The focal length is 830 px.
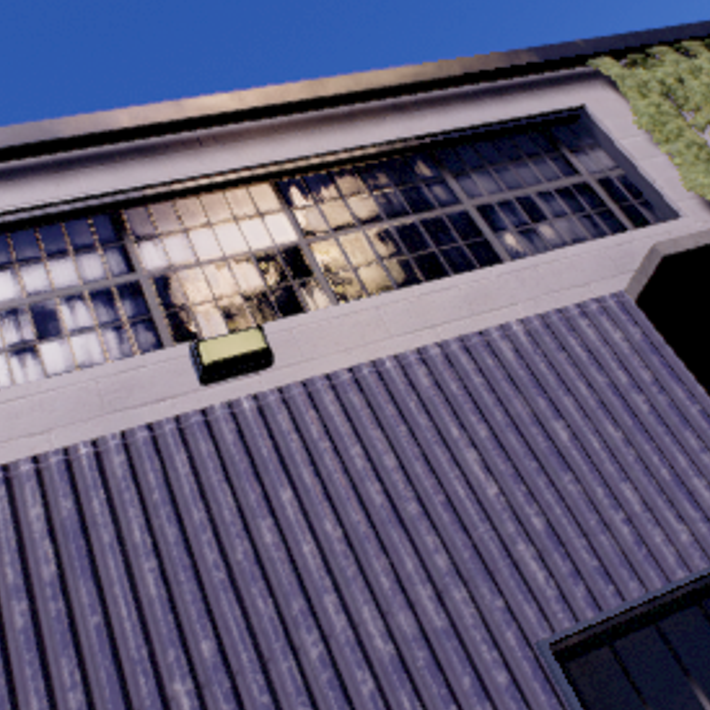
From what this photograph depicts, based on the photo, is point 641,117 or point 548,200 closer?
point 548,200

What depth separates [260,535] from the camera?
15.3ft

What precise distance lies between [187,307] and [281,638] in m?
2.37

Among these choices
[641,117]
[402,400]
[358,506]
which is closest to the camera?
[358,506]

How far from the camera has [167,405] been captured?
5036 millimetres

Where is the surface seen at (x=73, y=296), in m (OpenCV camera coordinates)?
(-1.93, -0.41, 5.59)

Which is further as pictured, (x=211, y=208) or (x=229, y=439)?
(x=211, y=208)

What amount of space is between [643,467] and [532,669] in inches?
61.1

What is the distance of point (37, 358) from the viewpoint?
525 centimetres

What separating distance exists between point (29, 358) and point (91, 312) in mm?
526

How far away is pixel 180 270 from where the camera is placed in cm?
587

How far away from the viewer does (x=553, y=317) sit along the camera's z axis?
19.5 feet

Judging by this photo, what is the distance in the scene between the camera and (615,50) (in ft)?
26.2

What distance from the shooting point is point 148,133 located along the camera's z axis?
6413mm

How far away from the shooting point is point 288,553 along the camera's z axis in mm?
4618

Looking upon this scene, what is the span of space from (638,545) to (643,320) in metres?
1.80

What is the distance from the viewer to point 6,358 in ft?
17.1

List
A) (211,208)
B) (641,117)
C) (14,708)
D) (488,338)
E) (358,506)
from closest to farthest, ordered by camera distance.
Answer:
(14,708), (358,506), (488,338), (211,208), (641,117)

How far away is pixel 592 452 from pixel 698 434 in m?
0.79

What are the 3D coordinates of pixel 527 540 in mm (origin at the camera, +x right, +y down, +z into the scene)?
(987, 1059, 4897)

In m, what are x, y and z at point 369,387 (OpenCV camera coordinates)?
(0.08, 0.19, 5.35)

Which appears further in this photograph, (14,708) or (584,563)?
(584,563)

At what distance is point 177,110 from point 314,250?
1.62 meters
